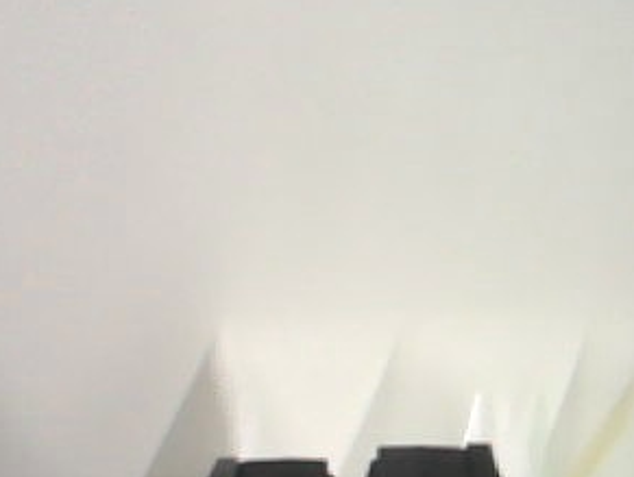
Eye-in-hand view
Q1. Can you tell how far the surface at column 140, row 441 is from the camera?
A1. About 822 millimetres from the camera.

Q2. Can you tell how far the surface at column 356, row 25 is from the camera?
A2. About 816 millimetres from the camera.

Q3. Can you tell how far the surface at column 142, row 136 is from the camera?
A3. About 798 millimetres from the camera.

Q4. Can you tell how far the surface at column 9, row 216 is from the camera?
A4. About 788 millimetres from the camera.

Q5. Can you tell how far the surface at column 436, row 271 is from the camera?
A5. About 851 millimetres from the camera.

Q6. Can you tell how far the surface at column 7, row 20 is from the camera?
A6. About 773 millimetres from the camera.

